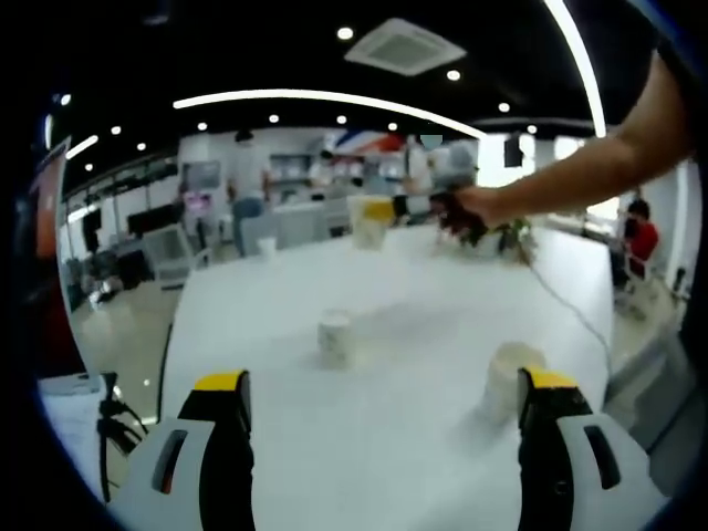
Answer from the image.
Distance of the point at (429, 75) from the lens? Use a full sentence.

In camera coordinates, the point at (429, 75) has a depth of 2760 mm.

Distance of the broad white worktop seen at (409, 332) from the lens? Use a full sentence.

In camera coordinates, the broad white worktop seen at (409, 332) has a depth of 464 mm.

Distance of the pale paper cup seen at (366, 219) from the lens? Use a full sentence.

In camera coordinates, the pale paper cup seen at (366, 219) has a depth of 363 mm.

Distance of the point at (497, 133) from the lens? Use a full sentence.

In camera coordinates, the point at (497, 133) has a depth of 4709 mm.

Distance of the small white paper cup seen at (334, 339) from the lens? Use a full sentence.

In camera coordinates, the small white paper cup seen at (334, 339) has a depth of 348 mm.

Distance of the point at (257, 196) from the lens? Use a full sentence.

In camera coordinates, the point at (257, 196) has a depth of 2069 mm.

For this image, determine the depth of the point at (399, 290). Use a full sentence.

The z-distance from the camera to the point at (399, 290) is 642 mm.

distance from camera to the point at (298, 157)? Use a full sentence.

The point at (298, 157) appears at a camera distance of 4534 mm.

